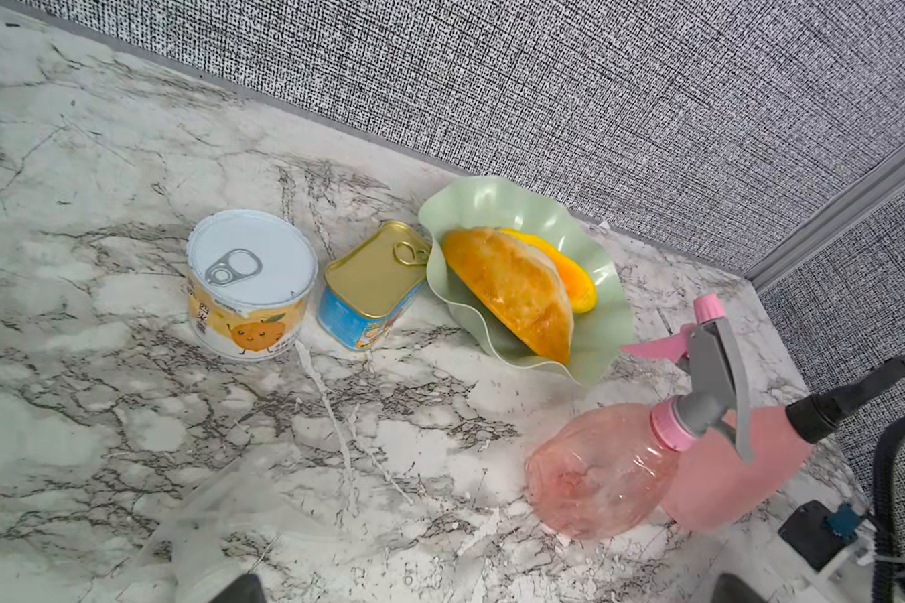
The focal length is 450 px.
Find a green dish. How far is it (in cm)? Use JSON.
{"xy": [481, 199], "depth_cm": 44.8}
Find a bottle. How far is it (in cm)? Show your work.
Location: (601, 473)
Endpoints: (544, 522), (742, 365)
Span in the image = √((742 - 544)² + (522 - 365)²) = 253 px
Actual span ≈ 17.4 cm
Depth = focal length · actual span / span in the image = 450 · 17.4 / 253 = 30.9 cm
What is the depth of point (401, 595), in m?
0.272
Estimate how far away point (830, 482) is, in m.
0.577
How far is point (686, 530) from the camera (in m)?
0.412
